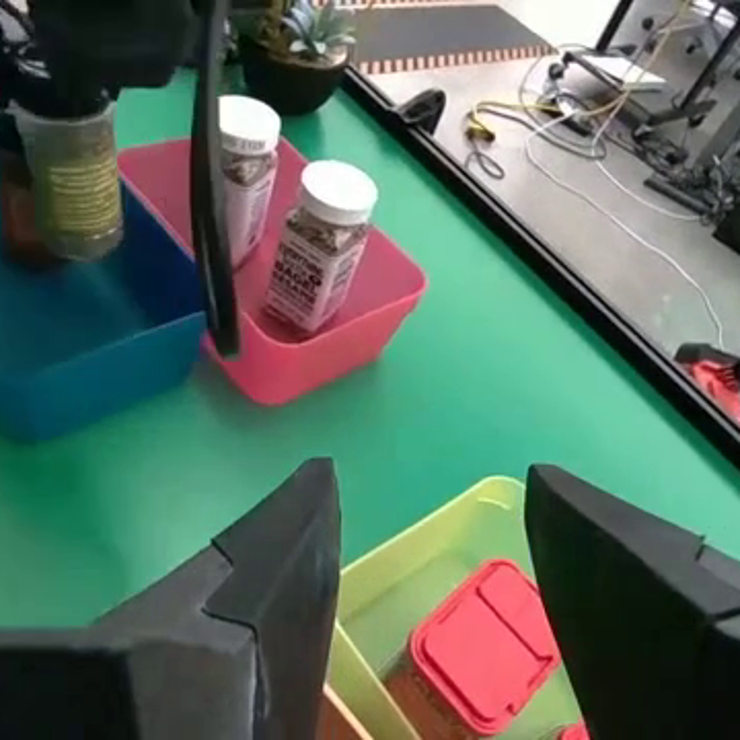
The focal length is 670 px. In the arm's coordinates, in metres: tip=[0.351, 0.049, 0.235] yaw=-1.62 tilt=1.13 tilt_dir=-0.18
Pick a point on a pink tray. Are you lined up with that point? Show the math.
Pink tray: at (346, 331)
Going straight down, the gripper lands: below the image
Gap right in the image ≈ 0.019 m
Gap up in the image ≈ 0.215 m
Image right, in the arm's axes = (cos(yaw), sin(yaw)) = (cos(-1.62), sin(-1.62)) = (-0.049, -0.999)
Image up, in the arm's axes = (-sin(yaw), cos(yaw)) = (0.999, -0.049)
Move = gap right · image right + gap up · image up = 0.019 · (-0.049, -0.999) + 0.215 · (0.999, -0.049) = (0.214, -0.030) m
Target = tip + move = (0.351, 0.049) + (0.214, -0.030) = (0.565, 0.019) m
Length of the move = √(0.214² + (-0.030)²) = 0.216 m
Lined up (within 0.02 m)? 0.216 ≥ 0.02, so no
